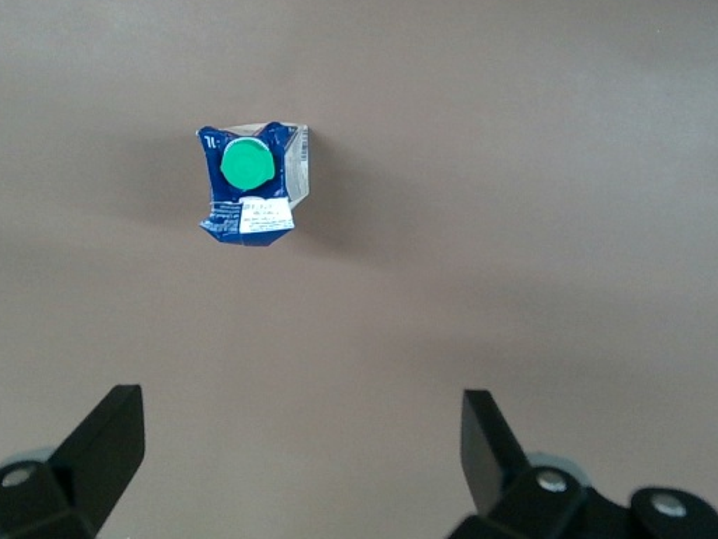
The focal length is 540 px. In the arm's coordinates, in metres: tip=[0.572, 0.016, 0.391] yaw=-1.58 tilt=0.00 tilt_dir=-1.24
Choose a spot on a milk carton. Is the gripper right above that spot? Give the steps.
Milk carton: at (249, 182)
Spot straight below the gripper: (328, 219)
Gap right in the image: about -0.047 m
Gap up in the image: about 0.053 m
Image right, in the arm's axes = (cos(yaw), sin(yaw)) = (cos(-1.58), sin(-1.58)) = (-0.009, -1.000)
Image up, in the arm's axes = (-sin(yaw), cos(yaw)) = (1.000, -0.009)
Move = gap right * image right + gap up * image up = -0.047 * (-0.009, -1.000) + 0.053 * (1.000, -0.009) = (0.053, 0.047) m
Target = tip + move = (0.572, 0.016) + (0.053, 0.047) = (0.625, 0.063) m
Length of the move = sqrt(0.053^2 + 0.047^2) = 0.071 m
Lined up (within 0.02 m)? 0.071 >= 0.02, so no
